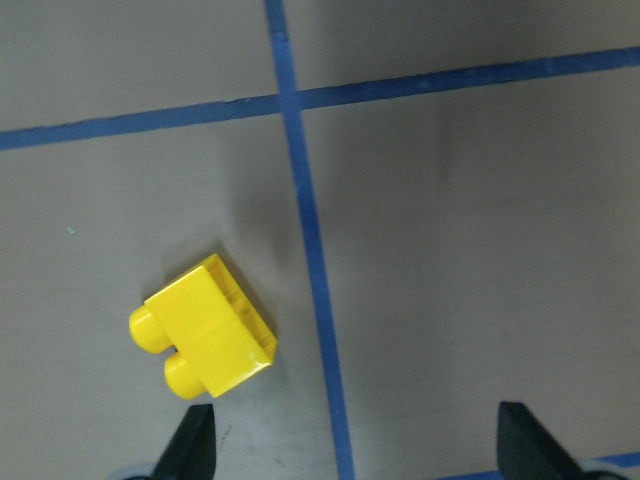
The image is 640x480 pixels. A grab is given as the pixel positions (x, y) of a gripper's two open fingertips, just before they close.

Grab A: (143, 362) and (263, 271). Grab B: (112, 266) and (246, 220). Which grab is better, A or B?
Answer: A

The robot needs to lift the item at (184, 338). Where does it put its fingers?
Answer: [[150, 361], [265, 288]]

